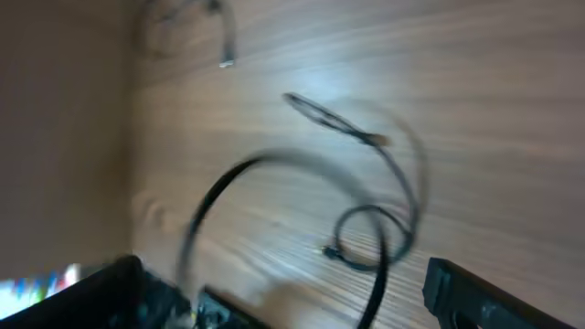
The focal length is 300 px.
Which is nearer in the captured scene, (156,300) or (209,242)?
(209,242)

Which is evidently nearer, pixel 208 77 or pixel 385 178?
pixel 385 178

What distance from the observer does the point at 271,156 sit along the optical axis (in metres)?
0.511

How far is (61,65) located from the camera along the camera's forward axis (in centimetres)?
74.1

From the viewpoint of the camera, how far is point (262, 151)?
523 millimetres

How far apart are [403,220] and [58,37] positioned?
0.892m

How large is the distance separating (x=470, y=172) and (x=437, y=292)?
0.281 metres

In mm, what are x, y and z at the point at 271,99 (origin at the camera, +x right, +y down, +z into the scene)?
(-30, -110, 503)

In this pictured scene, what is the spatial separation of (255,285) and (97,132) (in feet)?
2.042

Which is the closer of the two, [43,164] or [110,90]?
[43,164]

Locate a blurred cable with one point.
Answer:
(379, 265)

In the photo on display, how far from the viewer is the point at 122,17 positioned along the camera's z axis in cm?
82.8

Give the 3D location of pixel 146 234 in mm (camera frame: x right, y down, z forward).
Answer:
(-406, 200, 839)

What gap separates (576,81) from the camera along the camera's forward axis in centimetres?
26.7

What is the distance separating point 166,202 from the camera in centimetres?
75.0

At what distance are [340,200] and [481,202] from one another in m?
0.175

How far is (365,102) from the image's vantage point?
1.303ft

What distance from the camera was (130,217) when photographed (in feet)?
2.955
